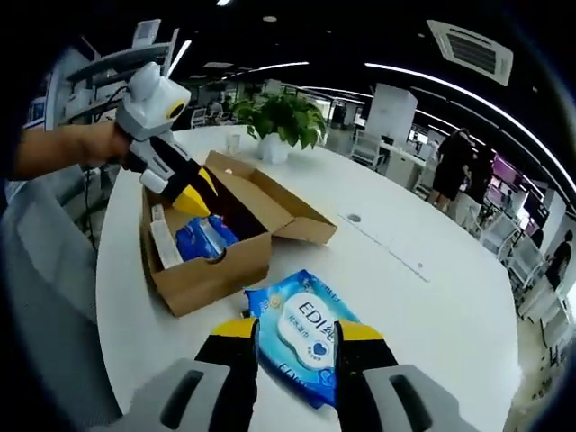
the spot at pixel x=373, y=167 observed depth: 2.924 meters
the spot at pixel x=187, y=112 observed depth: 2.026 meters
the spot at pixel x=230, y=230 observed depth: 0.310 meters
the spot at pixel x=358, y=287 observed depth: 0.307 meters
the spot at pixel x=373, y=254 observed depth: 0.386 meters
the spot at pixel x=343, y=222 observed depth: 0.466 meters
